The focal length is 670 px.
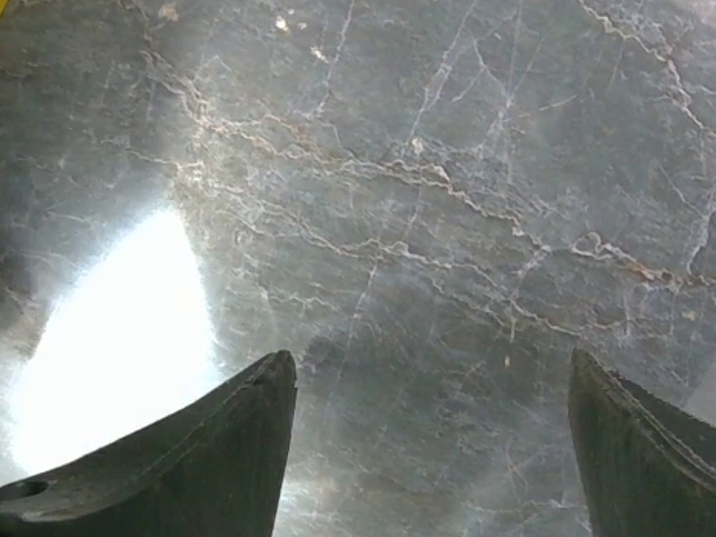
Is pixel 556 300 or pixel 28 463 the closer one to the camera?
pixel 556 300

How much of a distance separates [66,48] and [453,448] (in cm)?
13.1

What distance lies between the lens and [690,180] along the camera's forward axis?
0.143 m

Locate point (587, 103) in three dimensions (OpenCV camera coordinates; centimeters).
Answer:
(5.2, -3.7, 14.6)

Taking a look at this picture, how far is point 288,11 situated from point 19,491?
0.377 feet

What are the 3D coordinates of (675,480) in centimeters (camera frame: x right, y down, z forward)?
(4.0, 2.7, 7.8)

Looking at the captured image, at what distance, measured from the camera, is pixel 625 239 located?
147 mm

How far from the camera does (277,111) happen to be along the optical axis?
0.516 ft

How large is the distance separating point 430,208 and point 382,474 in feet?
0.217

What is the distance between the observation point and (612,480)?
0.108m

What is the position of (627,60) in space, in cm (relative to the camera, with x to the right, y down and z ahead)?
(6.0, -4.6, 14.3)

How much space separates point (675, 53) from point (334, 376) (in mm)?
108

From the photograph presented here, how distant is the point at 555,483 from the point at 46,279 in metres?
0.133

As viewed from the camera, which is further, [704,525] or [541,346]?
[541,346]

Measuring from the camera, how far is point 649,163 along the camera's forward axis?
145mm

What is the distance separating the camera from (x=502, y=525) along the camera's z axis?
159 millimetres

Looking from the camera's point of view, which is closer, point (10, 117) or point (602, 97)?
point (602, 97)

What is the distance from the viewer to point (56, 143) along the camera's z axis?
0.547 feet

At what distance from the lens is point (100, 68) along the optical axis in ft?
0.535

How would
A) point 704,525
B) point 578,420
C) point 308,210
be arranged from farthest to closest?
point 308,210 → point 578,420 → point 704,525

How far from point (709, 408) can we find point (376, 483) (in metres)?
0.082

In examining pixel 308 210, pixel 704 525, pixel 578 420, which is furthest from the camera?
pixel 308 210

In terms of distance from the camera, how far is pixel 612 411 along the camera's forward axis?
10.8 centimetres
